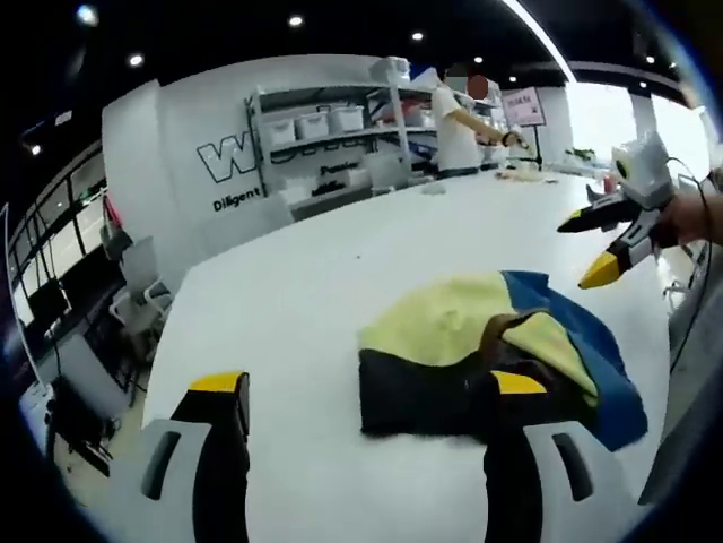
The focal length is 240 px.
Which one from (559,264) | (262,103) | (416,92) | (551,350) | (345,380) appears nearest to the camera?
(551,350)

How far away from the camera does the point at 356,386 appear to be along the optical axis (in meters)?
0.22

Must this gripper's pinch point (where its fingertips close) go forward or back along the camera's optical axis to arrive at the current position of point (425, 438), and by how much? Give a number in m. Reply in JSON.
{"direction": "forward", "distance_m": 0.031}

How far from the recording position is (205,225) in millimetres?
846

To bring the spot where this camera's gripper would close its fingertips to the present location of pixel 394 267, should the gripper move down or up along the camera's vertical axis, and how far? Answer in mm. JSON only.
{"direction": "up", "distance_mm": 58}

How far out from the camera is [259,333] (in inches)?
12.97

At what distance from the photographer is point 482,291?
0.895 ft

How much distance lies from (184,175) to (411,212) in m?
2.32

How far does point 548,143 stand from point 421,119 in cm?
280.6

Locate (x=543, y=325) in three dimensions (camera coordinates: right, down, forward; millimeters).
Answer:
(157, 48, 166)

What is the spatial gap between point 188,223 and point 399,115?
248.0 centimetres

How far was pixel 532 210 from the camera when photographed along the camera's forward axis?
0.59m

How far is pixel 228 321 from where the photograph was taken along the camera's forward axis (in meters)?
0.37

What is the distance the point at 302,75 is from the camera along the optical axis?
6.787ft

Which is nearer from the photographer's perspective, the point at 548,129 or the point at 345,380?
the point at 345,380

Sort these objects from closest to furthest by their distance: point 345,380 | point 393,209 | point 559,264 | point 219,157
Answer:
point 345,380 < point 559,264 < point 393,209 < point 219,157

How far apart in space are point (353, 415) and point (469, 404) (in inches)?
4.04

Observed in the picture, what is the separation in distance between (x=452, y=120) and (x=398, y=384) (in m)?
1.69

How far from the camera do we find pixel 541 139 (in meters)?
3.04

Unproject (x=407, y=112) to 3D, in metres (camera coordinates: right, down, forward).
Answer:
(0.523, -2.049, 2.578)

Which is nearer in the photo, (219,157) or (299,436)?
(299,436)

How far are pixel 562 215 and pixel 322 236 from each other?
0.74m

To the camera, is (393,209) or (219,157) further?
(219,157)

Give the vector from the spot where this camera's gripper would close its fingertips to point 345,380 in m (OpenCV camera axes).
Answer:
(-0.020, 0.062, 0.105)

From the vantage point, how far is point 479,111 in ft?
10.51

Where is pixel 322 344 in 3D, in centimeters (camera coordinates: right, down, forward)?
(-5.5, 9.1, 28.7)

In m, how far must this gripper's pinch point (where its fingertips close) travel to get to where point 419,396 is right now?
0.09
